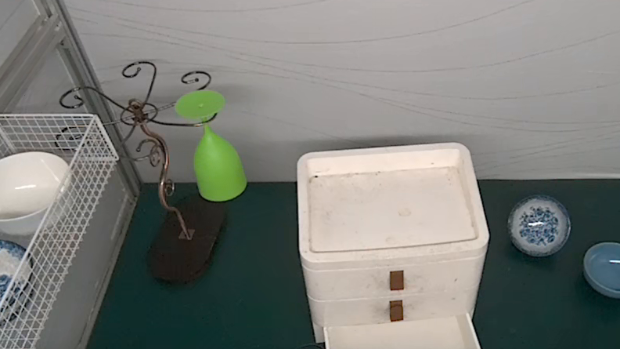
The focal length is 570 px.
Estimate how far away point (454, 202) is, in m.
0.881
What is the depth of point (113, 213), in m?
1.202
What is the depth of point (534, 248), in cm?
112.9
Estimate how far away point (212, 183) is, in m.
0.960
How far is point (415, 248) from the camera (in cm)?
81.0
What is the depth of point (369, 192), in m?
0.898
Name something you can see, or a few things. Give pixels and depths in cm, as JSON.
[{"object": "dark metal glass rack", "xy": [177, 253], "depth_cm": 110.1}, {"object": "plain blue bowl", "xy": [618, 270], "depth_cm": 107.6}, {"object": "green upturned wine glass", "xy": [218, 174], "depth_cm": 94.5}, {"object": "small blue patterned bowl", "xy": [540, 226], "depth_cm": 114.0}]
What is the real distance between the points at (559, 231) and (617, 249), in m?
0.112
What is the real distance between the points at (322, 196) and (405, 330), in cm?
28.2
